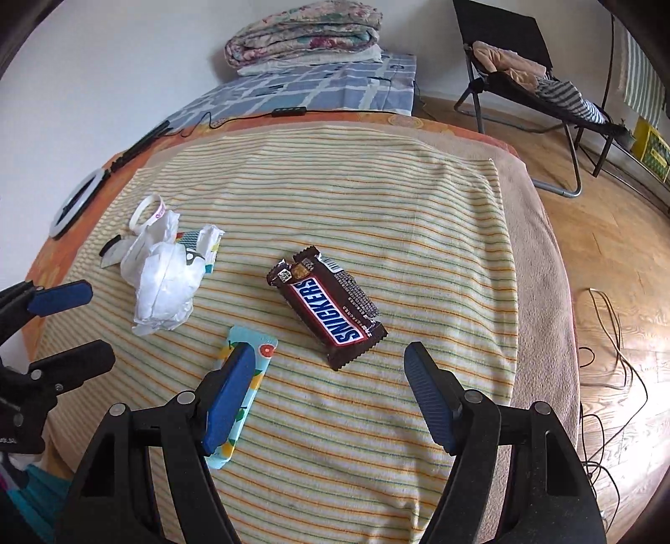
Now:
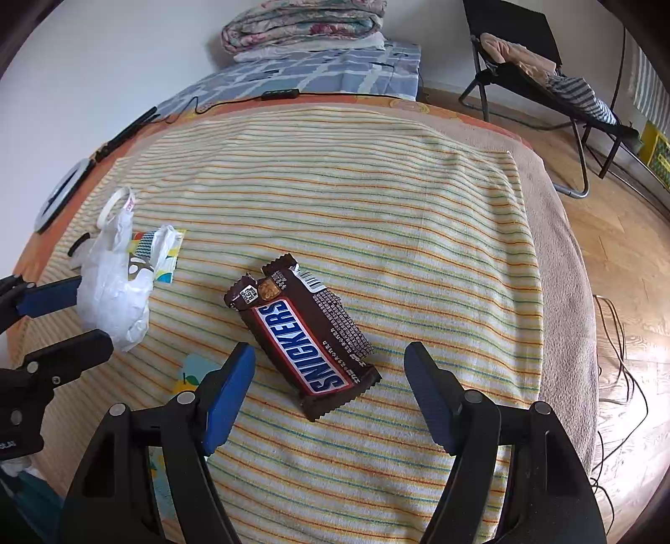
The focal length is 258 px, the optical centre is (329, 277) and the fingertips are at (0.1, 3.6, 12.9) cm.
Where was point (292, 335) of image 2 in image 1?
[320, 302]
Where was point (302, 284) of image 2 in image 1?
[325, 267]
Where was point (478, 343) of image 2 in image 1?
[461, 309]
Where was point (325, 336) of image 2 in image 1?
[344, 303]
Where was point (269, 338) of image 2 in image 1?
[303, 305]
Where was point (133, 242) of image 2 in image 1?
[176, 240]
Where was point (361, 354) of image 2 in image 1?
[371, 315]
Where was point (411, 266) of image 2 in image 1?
[406, 253]
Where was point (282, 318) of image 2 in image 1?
[312, 290]
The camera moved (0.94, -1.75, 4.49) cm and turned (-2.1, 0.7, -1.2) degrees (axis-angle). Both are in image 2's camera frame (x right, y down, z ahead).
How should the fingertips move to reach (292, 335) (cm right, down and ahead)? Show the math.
Match in image 1: (320, 302)
Lens distortion: small
Corrected for the turn = (320, 302) rotated by (2.1, -0.7, 1.2) degrees = (316, 292)
Shift in y = 292 - 335 = -43 px
Pixels from centre = 292 - 277 = 15 px
Depth = (focal length * move down - pixels from centre * move ahead) / shift = (258 * (-1.75) - 15 * 4.49) / (-43) = (-451.5 - 67.35) / (-43) = -518.85 / (-43) = 12.1 cm
Right of the camera = (x - centre x) * depth / focal length = (292 - 329) * 12.1 / 258 = -1.7 cm
Down from the camera = (y - centre y) * depth / focal length = (335 - 277) * 12.1 / 258 = 2.7 cm
Offset = (right, down, depth) - fingertips = (-1.7, 2.7, 12.1) - (0.1, 3.6, 12.9) = (-1.8, -0.9, -0.8) cm
If I closed now, would that point be between the fingertips? maybe
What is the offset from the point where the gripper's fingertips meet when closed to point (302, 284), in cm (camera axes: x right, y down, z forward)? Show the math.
Match in image 1: (325, 267)
Lens distortion: small
Corrected for the turn = (325, 267) rotated by (2.1, -0.7, 1.2) degrees = (322, 257)
Shift in y = 257 - 284 = -27 px
Pixels from centre = 257 - 277 = -20 px
Depth = (focal length * move down - pixels from centre * move ahead) / shift = (258 * (-1.75) - (-20) * 4.49) / (-27) = (-451.5 - (-89.8)) / (-27) = -361.7 / (-27) = 13.4 cm
Right of the camera = (x - centre x) * depth / focal length = (302 - 329) * 13.4 / 258 = -1.4 cm
Down from the camera = (y - centre y) * depth / focal length = (284 - 277) * 13.4 / 258 = 0.4 cm
Offset = (right, down, depth) - fingertips = (-1.4, 0.4, 13.4) - (0.1, 3.6, 12.9) = (-1.5, -3.2, 0.5) cm
If I closed now, would that point be between the fingertips? no
